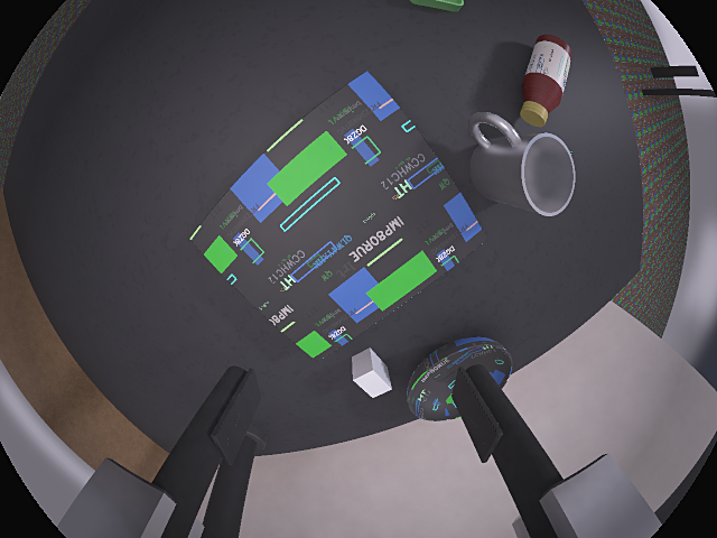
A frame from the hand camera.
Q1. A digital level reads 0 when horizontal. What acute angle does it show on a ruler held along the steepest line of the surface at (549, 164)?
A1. about 90°

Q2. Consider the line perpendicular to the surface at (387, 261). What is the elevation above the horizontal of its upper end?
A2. about 90°

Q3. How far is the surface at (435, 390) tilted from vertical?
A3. about 63°

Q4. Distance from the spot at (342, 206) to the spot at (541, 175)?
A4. about 20.2 centimeters

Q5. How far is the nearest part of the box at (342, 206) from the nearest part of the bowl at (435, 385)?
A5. about 8.6 centimeters

